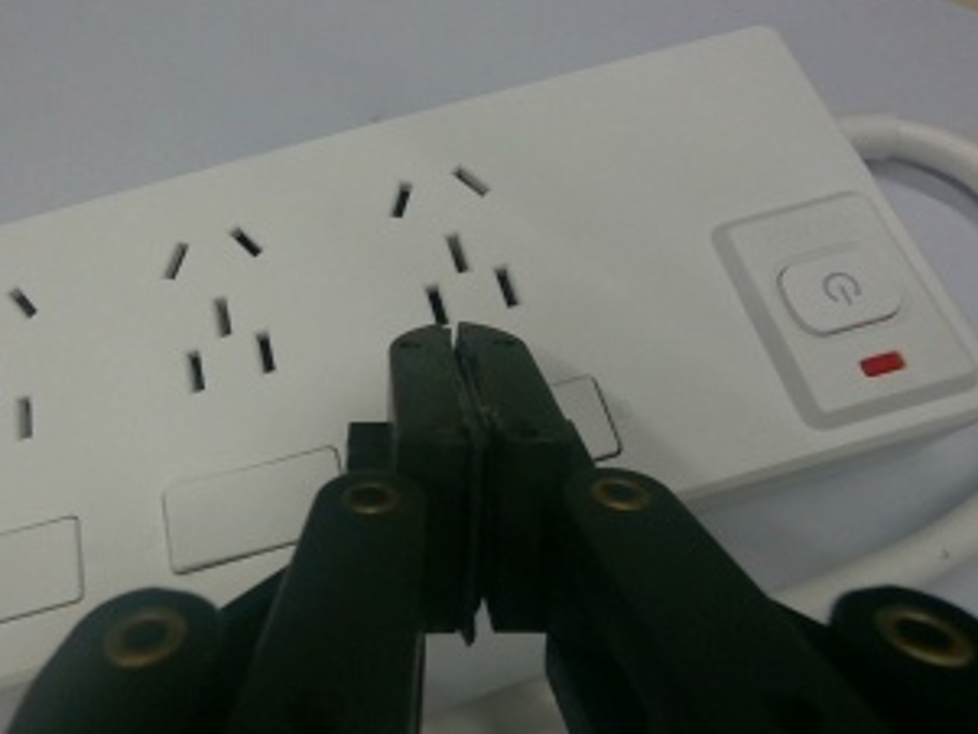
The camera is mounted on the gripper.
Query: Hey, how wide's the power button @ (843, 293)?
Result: 1.3 centimetres
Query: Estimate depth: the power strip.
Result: 12.5 centimetres
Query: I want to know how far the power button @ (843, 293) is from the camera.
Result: 11.6 centimetres
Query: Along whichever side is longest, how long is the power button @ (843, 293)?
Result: 1.8 centimetres
